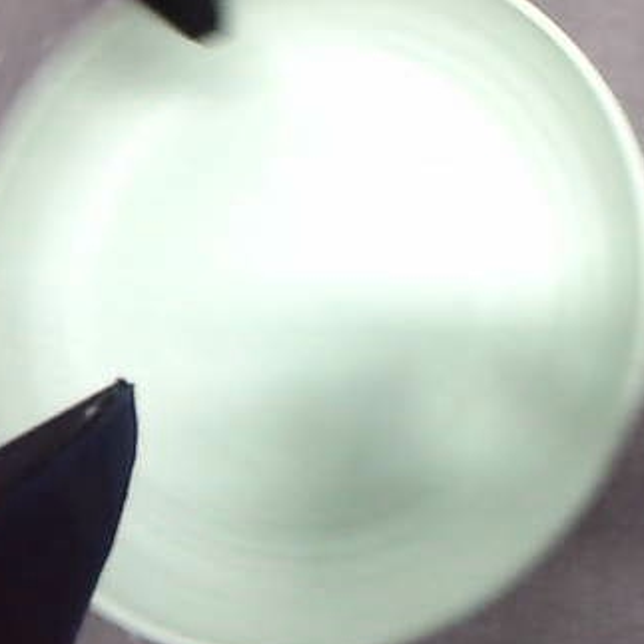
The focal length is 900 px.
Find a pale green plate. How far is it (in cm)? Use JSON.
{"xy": [351, 226], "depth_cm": 26.8}
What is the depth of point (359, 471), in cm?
24.6
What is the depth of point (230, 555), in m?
0.230
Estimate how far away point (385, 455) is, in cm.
24.7
